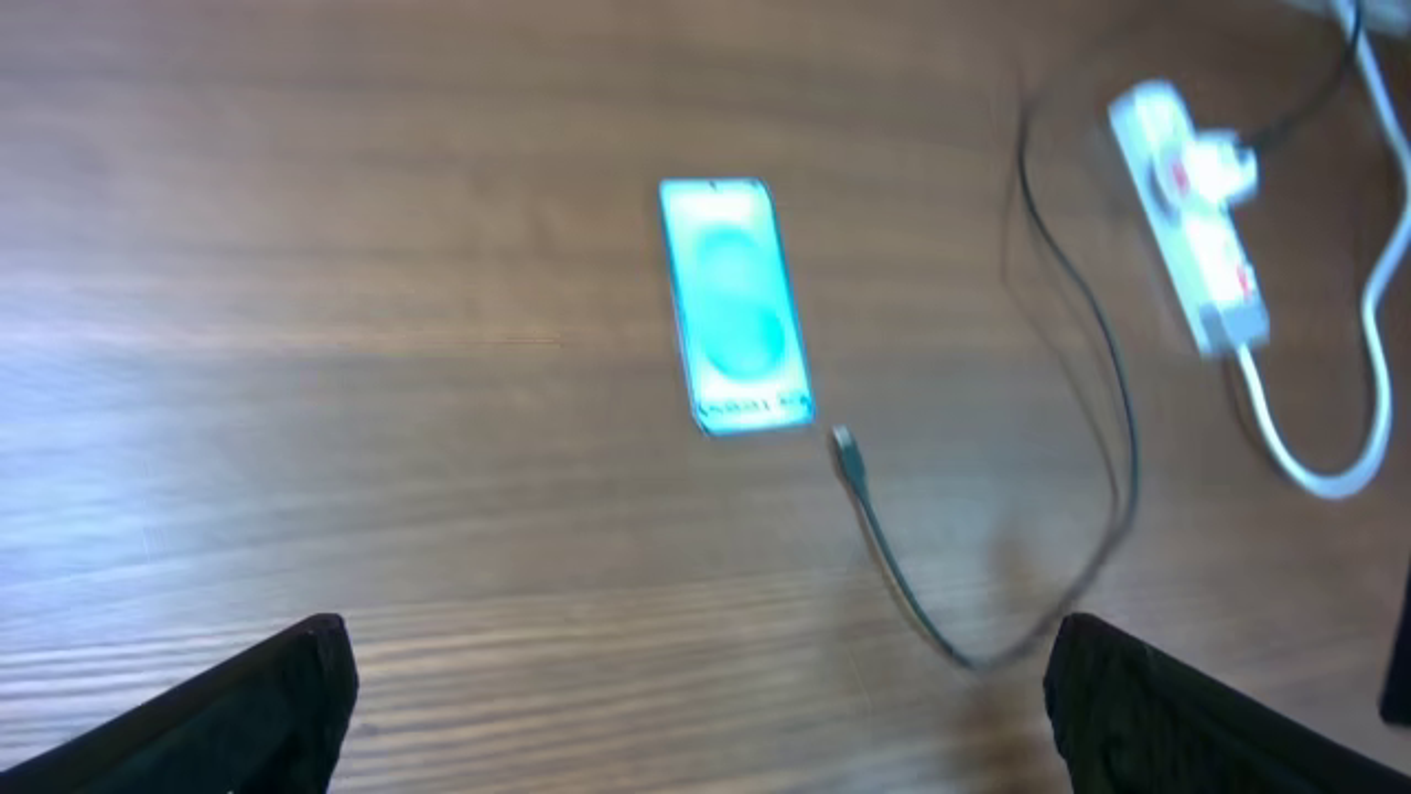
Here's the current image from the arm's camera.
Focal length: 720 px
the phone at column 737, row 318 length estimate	15 cm
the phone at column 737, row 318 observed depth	41 cm
